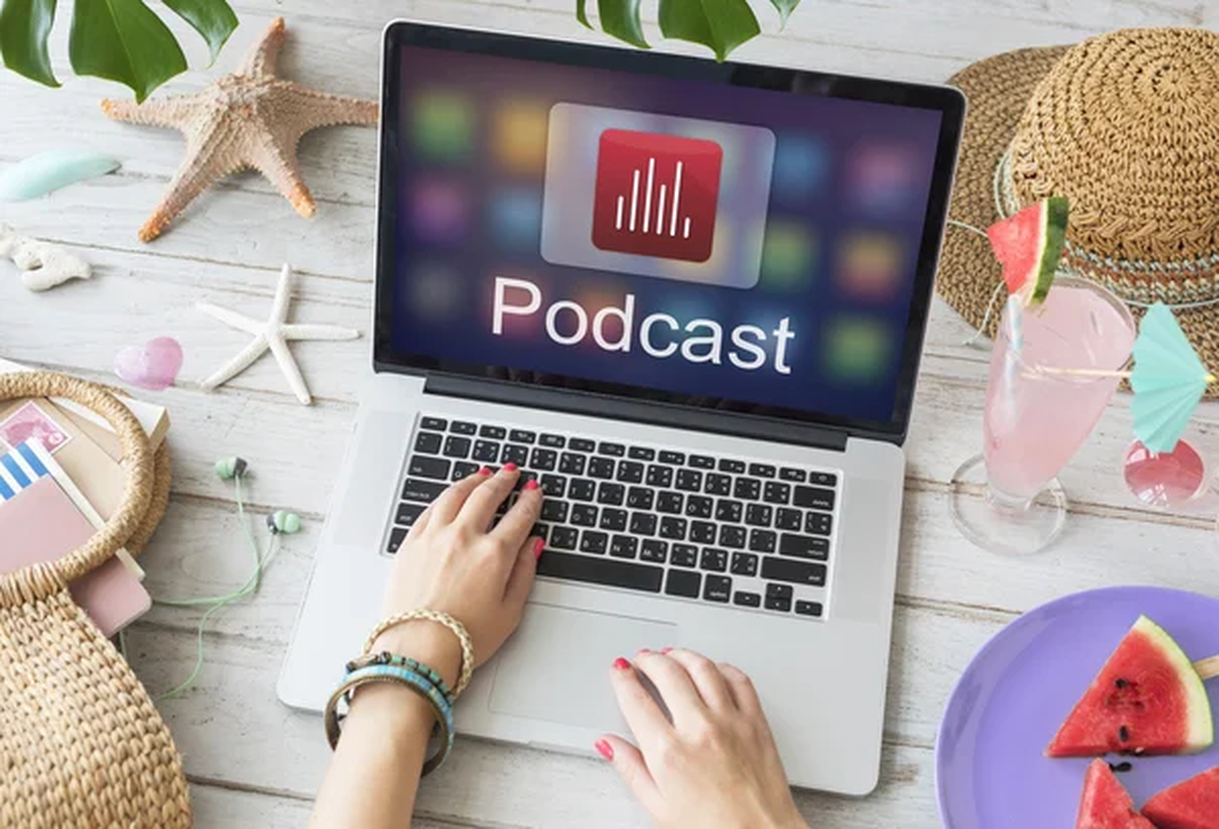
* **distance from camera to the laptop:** 4 ft
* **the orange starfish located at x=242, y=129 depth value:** 5 ft
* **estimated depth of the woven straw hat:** 4 ft
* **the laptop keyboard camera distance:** 4 ft
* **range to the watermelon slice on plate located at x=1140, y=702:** 4 ft
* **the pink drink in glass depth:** 4 ft
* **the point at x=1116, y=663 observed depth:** 4 ft
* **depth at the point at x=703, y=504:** 4 ft
